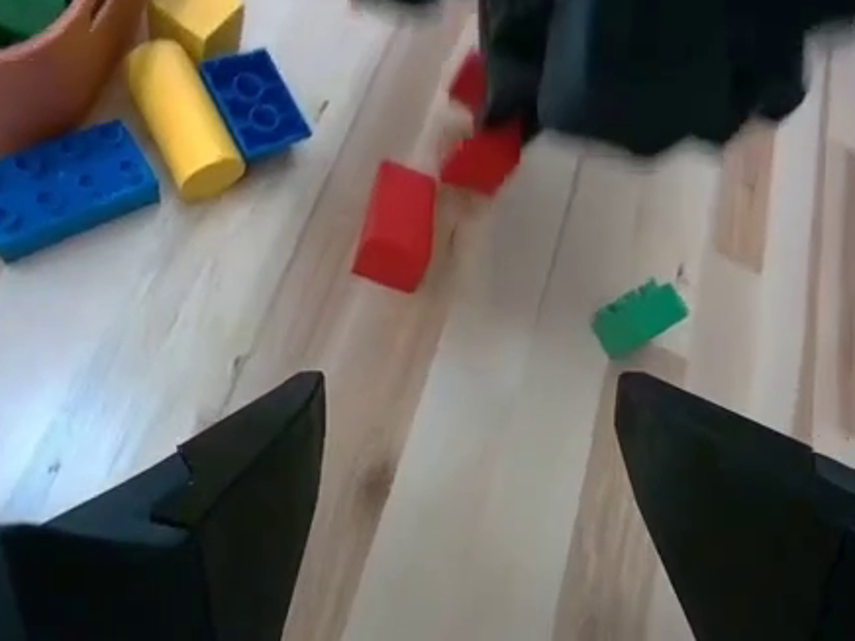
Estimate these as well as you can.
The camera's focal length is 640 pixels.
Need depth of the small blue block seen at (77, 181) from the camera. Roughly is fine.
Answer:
It's roughly 241 mm from the lens.
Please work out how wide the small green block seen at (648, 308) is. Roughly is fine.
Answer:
About 24 mm.
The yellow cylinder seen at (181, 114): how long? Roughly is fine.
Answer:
Around 67 mm, longest side.
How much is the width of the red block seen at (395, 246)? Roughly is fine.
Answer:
I'd say 31 mm.
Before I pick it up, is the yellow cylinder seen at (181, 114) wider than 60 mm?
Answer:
no
